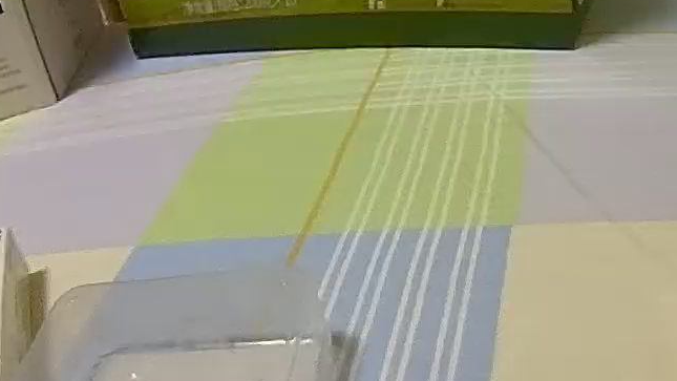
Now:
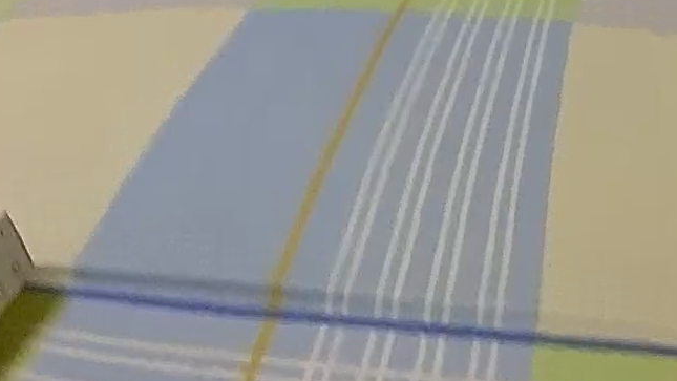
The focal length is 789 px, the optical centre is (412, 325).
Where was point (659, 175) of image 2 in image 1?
out of view
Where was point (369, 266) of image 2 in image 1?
out of view
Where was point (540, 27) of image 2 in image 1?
[470, 237]
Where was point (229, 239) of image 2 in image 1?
out of view
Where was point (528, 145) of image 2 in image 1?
out of view
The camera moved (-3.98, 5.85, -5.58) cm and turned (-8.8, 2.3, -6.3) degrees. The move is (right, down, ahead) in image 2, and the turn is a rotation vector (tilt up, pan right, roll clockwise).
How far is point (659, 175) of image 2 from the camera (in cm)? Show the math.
Match in image 1: out of view, so can't triangulate
Estimated depth ≈ 25.4 cm
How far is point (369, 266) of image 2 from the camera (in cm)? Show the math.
Match in image 1: out of view, so can't triangulate
Estimated depth ≈ 23.1 cm
